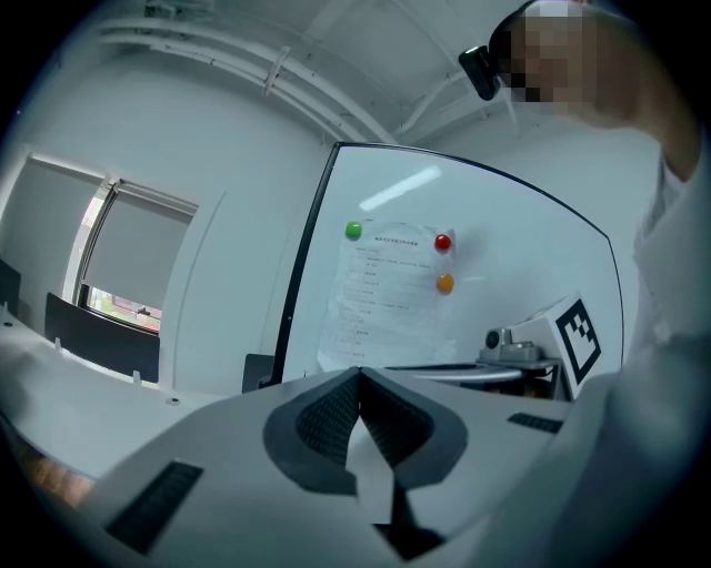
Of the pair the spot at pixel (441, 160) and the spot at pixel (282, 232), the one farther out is the spot at pixel (282, 232).
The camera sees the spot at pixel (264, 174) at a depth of 36.8 in.
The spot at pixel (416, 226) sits 11.5 in from the camera.
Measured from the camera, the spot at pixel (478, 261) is 10.6 in away.
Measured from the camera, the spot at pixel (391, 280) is 10.7 in away.
